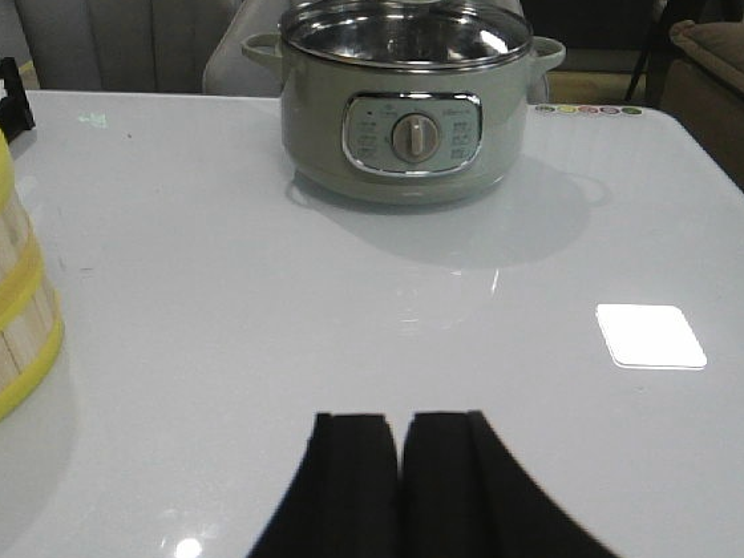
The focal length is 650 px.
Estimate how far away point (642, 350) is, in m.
0.47
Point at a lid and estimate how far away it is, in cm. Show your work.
Pixel: (351, 28)
Endpoints: (282, 30), (530, 34)
Size in the image = sqrt((530 - 282)**2 + (34 - 30)**2) = 248 px
True size ~ 22.7 cm
Distance from the camera = focal length * true size / size in the image = 650 * 22.7 / 248 = 59.5 cm
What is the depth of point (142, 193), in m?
0.63
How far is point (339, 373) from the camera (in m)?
0.44
